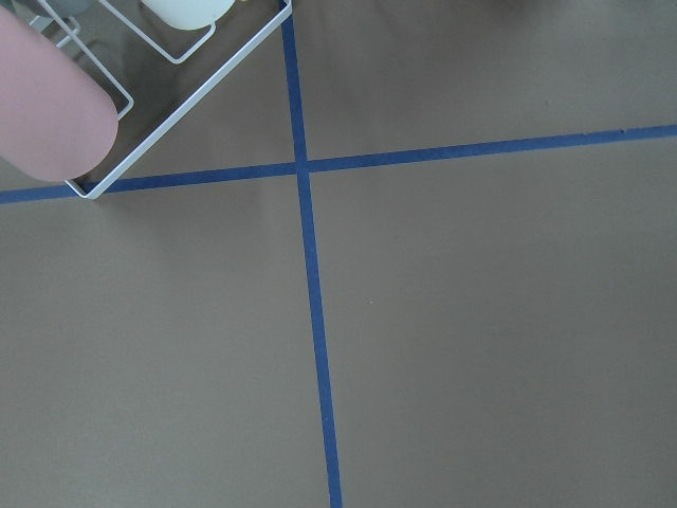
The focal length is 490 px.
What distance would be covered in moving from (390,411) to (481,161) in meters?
0.22

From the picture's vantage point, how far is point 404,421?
0.41m

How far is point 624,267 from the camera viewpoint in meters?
0.41

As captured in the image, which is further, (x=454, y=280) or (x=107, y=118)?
(x=454, y=280)

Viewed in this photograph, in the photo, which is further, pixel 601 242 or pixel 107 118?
pixel 601 242

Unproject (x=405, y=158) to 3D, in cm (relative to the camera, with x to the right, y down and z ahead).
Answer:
(5.5, -8.1, 40.4)

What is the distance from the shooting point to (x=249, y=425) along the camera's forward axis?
15.86 inches

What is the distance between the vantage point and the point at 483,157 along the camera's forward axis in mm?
404

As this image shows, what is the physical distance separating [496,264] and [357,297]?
0.12 m

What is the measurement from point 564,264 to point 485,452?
0.553 feet

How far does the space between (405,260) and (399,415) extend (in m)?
0.13

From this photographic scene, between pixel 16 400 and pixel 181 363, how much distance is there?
0.14 meters

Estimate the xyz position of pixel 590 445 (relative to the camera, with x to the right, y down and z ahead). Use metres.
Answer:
(0.209, 0.156, 0.407)

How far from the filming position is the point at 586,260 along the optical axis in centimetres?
40.6

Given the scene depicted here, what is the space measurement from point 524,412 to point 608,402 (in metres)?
0.07

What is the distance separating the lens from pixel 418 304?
0.40 m

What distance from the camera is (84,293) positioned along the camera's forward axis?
40.0 centimetres

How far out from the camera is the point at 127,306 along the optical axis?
40.1 cm

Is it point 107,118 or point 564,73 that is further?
point 564,73

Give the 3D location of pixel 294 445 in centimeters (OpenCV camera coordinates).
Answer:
(-3.6, 15.4, 40.4)

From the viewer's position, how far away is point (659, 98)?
406 millimetres
